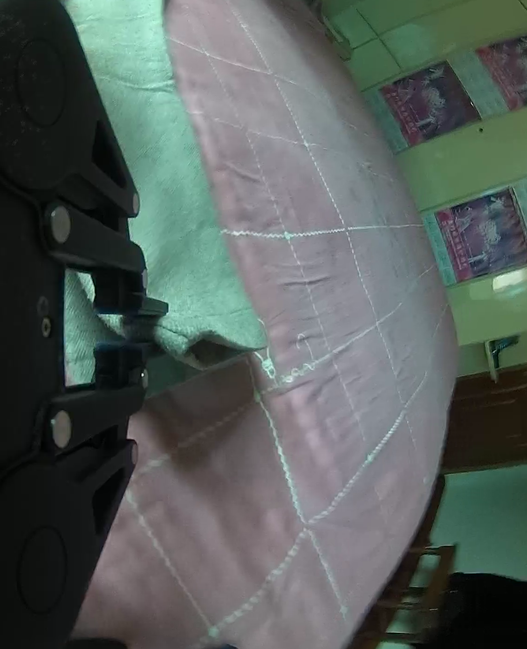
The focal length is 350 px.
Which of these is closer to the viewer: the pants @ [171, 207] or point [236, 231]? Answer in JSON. {"estimate": "pants @ [171, 207]"}
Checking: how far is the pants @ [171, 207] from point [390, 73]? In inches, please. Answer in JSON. {"estimate_in": 77.7}
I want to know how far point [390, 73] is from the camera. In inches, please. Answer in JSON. {"estimate_in": 58.6}
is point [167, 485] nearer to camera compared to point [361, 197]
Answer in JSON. {"estimate": true}
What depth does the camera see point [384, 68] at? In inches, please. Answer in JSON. {"estimate_in": 58.7}
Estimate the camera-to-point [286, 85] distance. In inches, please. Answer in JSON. {"estimate_in": 21.5}
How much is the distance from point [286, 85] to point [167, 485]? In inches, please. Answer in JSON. {"estimate_in": 26.1}
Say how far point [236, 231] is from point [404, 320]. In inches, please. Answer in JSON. {"estimate_in": 17.4}
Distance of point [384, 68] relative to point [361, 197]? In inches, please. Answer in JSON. {"estimate_in": 61.3}
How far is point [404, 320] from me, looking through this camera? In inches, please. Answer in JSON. {"estimate_in": 25.4}
